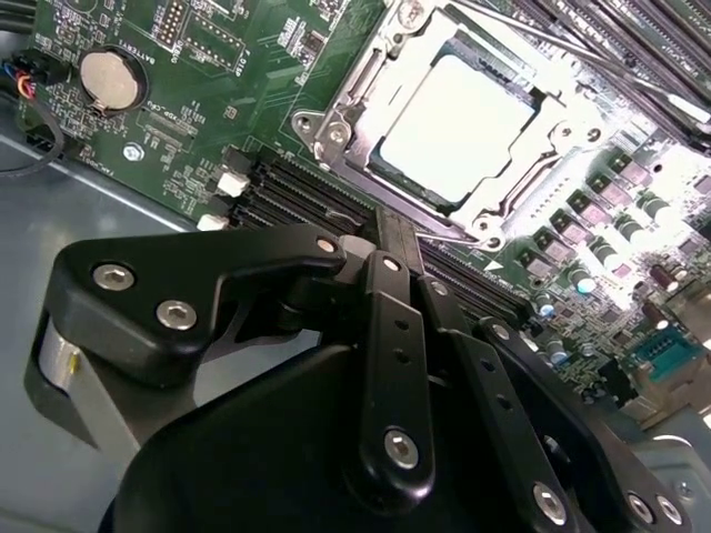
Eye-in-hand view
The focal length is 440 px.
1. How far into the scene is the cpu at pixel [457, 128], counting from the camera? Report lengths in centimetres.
15.9
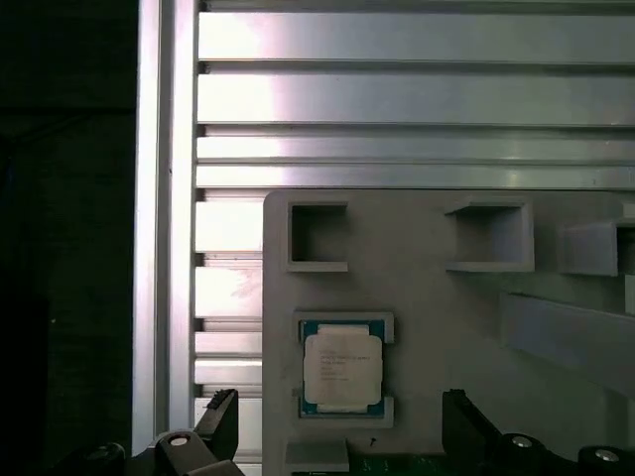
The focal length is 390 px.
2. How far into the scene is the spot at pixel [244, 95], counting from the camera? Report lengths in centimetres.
24.3
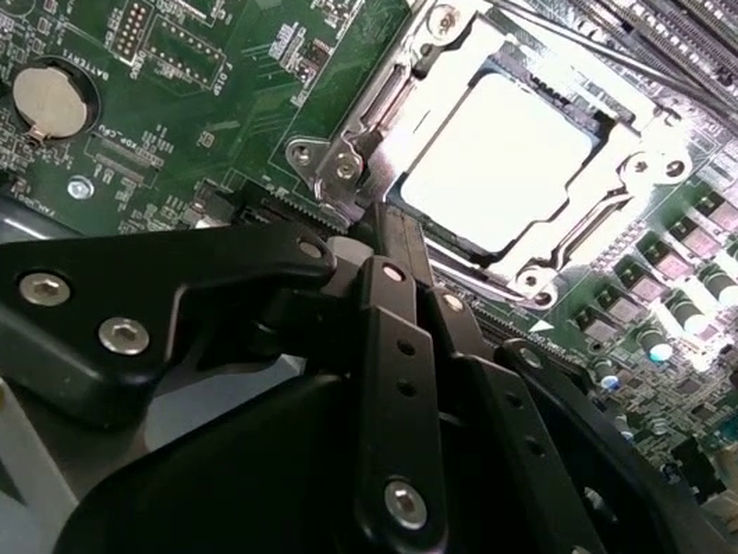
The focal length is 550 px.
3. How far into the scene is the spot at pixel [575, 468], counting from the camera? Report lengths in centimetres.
10.6
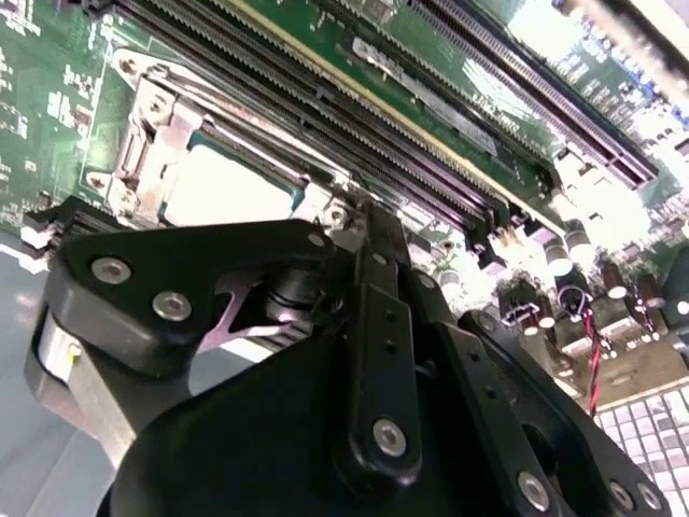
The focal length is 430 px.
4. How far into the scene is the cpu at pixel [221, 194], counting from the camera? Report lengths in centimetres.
15.4
